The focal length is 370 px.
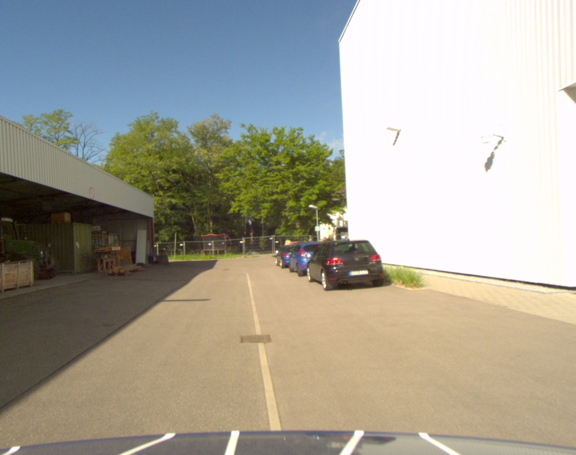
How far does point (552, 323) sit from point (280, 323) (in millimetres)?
4694

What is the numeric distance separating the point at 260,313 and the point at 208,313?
1294 mm

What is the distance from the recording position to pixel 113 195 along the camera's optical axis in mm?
19784

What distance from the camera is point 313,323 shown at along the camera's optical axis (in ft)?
24.9

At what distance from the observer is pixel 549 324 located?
678cm

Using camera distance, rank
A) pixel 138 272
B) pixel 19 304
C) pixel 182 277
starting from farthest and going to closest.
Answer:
pixel 138 272 → pixel 182 277 → pixel 19 304

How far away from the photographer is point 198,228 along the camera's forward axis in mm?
51652

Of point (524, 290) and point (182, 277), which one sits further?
point (182, 277)

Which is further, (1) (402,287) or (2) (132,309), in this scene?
(1) (402,287)

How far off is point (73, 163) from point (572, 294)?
17258 millimetres

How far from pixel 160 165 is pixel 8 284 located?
2925 cm

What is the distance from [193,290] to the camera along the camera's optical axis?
505 inches

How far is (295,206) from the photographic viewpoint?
1552 inches

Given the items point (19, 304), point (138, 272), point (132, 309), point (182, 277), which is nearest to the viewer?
point (132, 309)

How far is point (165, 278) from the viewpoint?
17.0m

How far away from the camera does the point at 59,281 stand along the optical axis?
15.9 metres

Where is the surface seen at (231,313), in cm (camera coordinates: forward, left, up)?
(893, 150, -216)

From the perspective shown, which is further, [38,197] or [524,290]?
[38,197]

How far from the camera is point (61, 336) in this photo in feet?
20.3

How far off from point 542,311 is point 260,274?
43.4 feet

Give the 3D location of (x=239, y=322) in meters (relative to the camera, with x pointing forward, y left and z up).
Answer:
(7.93, 1.16, -2.11)

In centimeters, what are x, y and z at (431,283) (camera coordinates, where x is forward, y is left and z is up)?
(1254, -443, -184)

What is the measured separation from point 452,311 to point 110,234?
25222 mm
